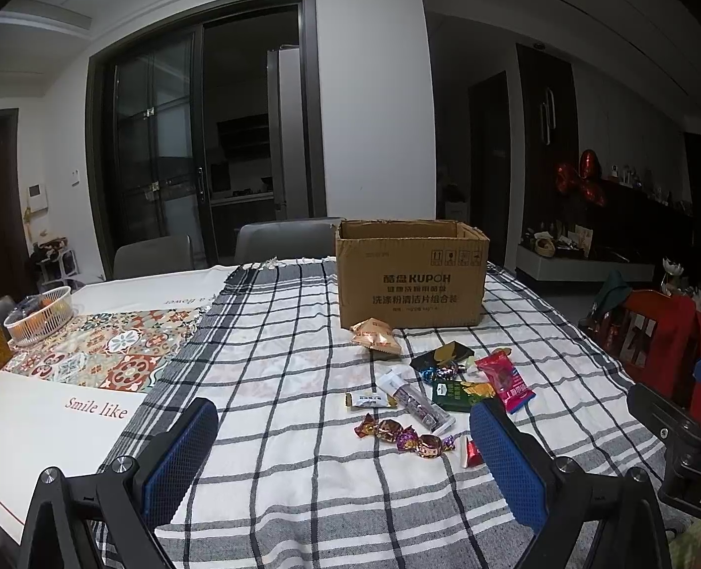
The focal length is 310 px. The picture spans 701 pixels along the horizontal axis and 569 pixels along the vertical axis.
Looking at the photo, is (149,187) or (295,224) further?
(149,187)

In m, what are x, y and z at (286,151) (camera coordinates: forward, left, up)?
(1.650, 0.368, 0.790)

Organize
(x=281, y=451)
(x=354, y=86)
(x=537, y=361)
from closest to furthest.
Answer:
1. (x=281, y=451)
2. (x=537, y=361)
3. (x=354, y=86)

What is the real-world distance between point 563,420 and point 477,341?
0.639ft

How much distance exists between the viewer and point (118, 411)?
0.30m

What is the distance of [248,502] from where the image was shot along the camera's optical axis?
0.21 meters

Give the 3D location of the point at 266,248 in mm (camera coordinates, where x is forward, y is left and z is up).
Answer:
(928, 263, 114)

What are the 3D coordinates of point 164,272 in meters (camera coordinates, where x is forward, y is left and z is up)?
(0.898, 0.629, 0.053)

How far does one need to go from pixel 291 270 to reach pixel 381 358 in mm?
465

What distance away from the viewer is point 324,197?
1578 mm

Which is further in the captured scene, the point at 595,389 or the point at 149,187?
the point at 149,187

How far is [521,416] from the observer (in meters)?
0.29

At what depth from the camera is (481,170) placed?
10.357ft

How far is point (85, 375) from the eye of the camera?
1.206ft

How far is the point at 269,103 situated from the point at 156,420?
1846mm

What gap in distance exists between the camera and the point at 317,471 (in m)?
0.24

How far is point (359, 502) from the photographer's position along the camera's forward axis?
21.0 centimetres

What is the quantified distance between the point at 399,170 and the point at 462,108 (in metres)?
2.58

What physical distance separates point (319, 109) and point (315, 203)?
0.51 metres

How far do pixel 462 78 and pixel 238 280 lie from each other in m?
3.79

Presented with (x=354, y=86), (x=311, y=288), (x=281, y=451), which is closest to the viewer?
(x=281, y=451)

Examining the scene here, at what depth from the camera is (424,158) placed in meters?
1.52

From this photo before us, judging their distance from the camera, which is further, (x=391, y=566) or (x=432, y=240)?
(x=432, y=240)
